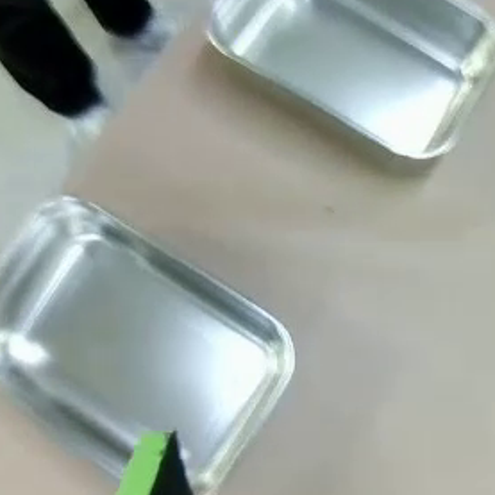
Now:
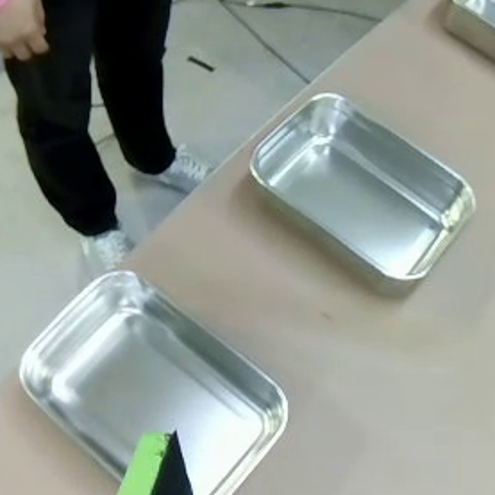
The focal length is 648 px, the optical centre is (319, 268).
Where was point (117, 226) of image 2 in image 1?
[100, 100]
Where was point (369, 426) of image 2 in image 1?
[396, 341]
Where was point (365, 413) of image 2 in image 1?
[390, 326]
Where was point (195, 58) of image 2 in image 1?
out of view
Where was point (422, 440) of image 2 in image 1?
[463, 351]
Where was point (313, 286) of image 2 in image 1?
[309, 172]
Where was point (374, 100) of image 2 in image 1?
out of view
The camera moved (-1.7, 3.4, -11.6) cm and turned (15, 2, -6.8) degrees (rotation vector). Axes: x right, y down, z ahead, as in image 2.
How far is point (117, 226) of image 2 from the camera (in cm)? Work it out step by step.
Same point in image 1: (100, 100)
Lens distortion: too large to triangulate
Estimated depth: about 147.4 cm
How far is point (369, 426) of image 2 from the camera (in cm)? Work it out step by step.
Same point in image 1: (396, 341)
Lens distortion: small
Corrected for the turn = (396, 341) rotated by (-15, -2, 6.8) degrees = (357, 529)
Shift in y = 529 - 426 = 103 px
Pixels from centre = 529 - 268 = 261 px
Depth = (focal length * move down - pixels from centre * move ahead) / shift = (648 * 3.4 - 261 * (-11.6)) / 103 = (2203.2 - (-3027.6)) / 103 = 5230.8 / 103 = 50.8 cm
